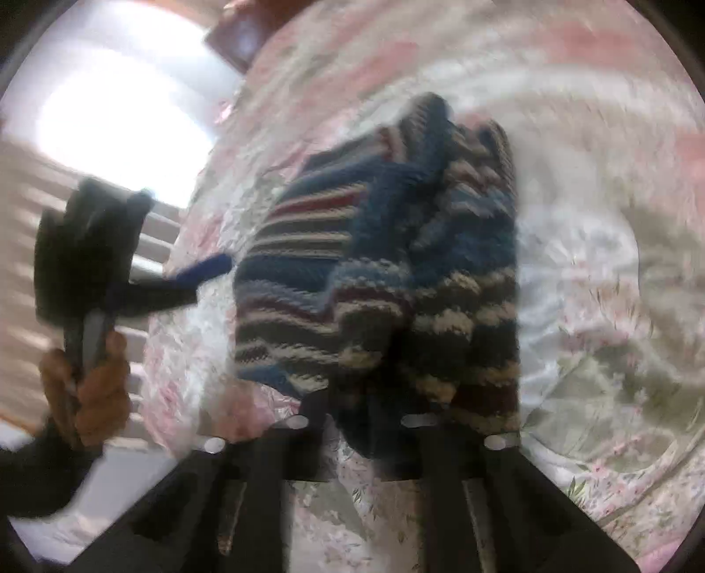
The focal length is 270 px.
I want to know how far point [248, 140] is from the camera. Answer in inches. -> 29.6 in or so.
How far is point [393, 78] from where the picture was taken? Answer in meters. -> Around 0.323 m.
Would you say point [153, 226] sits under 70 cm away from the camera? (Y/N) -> N
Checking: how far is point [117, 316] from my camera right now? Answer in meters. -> It's about 0.153 m away.
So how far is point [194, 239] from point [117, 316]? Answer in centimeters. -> Estimated: 79.1 cm.
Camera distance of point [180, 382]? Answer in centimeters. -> The camera is 56.3 cm from point [180, 382].
